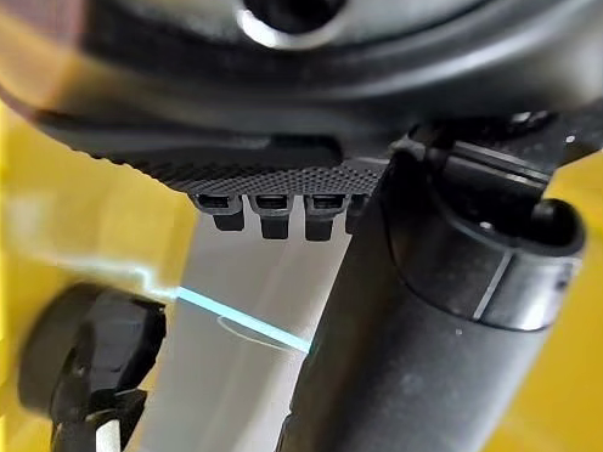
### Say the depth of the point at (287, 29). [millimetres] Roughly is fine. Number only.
44

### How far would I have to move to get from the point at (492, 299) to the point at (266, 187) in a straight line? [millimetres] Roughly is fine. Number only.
58

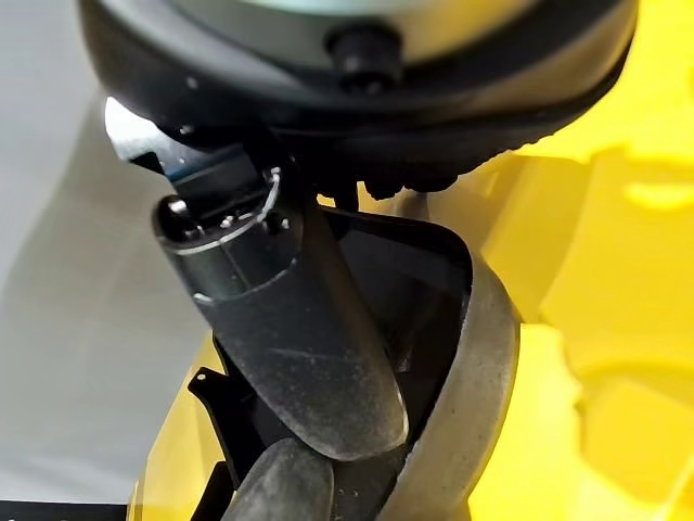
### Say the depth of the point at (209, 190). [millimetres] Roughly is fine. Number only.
54

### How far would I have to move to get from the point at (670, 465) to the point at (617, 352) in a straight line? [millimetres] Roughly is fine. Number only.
31

